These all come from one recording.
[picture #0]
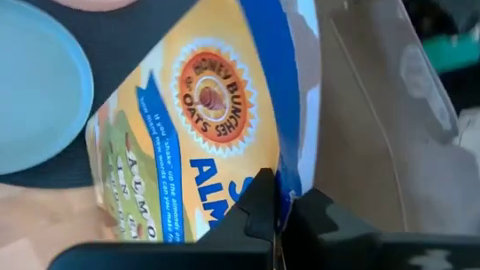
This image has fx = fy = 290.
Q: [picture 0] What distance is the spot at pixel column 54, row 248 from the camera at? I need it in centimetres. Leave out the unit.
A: 31.2
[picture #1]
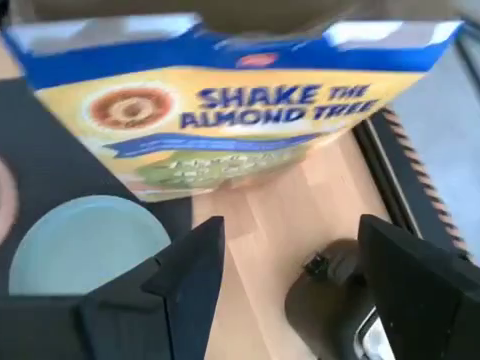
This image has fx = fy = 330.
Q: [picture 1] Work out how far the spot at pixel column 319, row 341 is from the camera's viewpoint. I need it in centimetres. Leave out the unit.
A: 33.3
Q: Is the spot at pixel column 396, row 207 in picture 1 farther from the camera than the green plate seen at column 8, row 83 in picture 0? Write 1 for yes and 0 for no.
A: 1
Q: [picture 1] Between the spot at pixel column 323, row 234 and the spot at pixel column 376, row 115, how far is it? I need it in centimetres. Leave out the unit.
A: 20.2
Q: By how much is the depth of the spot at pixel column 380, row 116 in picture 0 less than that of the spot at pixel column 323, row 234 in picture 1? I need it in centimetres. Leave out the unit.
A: 17.6
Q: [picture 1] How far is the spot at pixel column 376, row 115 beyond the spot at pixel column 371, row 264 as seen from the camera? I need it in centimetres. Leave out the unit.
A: 39.6
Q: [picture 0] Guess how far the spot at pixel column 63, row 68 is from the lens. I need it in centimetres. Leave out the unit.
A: 32.6
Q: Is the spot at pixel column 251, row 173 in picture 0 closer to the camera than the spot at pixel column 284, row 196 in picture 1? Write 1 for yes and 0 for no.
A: 1
